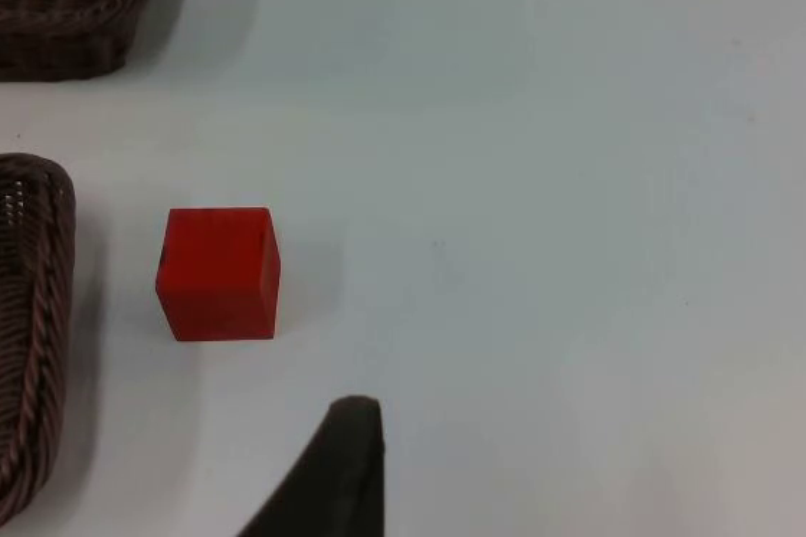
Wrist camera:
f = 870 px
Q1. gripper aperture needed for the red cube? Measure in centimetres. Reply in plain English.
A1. 6.2 cm, roughly.

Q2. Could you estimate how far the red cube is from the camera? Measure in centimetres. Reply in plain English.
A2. Close to 40.6 cm.

